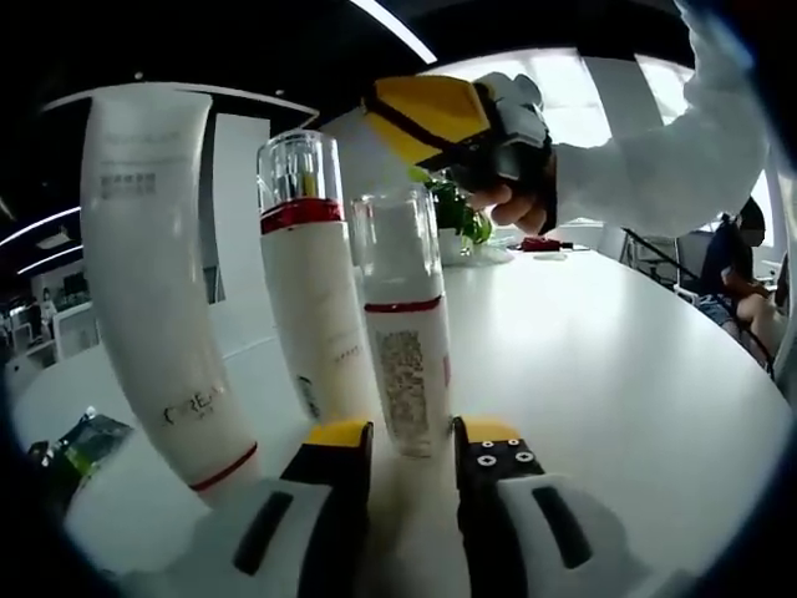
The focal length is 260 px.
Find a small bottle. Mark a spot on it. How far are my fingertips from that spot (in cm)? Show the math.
Where the fingertips would meet: pixel (398, 400), depth ≈ 12.4 cm
Small bottle: pixel (394, 221), depth ≈ 7.4 cm
Ahead = object depth − fingertip depth = 7.4 − 12.4 = -5.0 cm
Right of the fingertips ≈ 0.0 cm
Down from the fingertips ≈ -7.3 cm
Total distance = √(ahead² + right² + down²) = √((-5.0)² + 0.0² + (-7.3)²) = 8.8 cm
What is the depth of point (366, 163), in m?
2.570
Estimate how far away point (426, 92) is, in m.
0.076
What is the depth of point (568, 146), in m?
0.166
